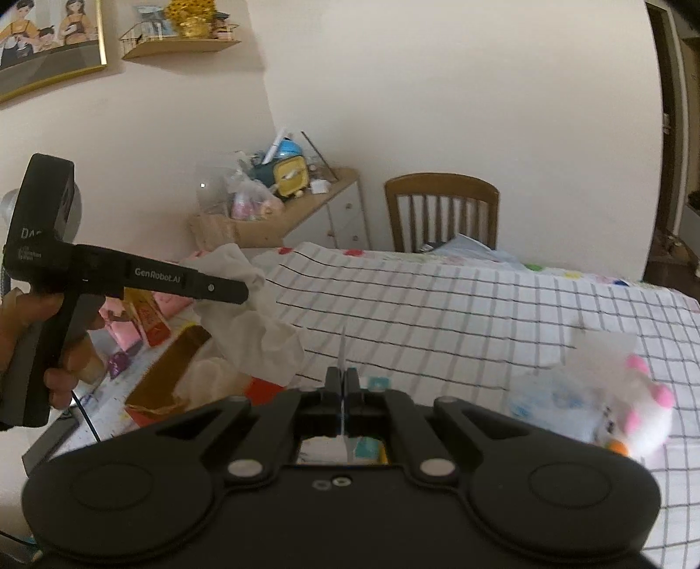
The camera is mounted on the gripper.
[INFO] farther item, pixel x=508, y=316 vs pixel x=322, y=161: Pixel x=322, y=161.
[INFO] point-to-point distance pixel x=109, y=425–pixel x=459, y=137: 1.318 metres.
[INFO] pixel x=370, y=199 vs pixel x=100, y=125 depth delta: 0.745 metres.
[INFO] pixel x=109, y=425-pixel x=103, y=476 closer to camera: Pixel x=103, y=476.
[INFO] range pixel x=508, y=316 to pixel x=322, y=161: 1.022 metres.
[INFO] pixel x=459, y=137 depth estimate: 1.051 metres.
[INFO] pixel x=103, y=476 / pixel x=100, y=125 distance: 0.975 metres.
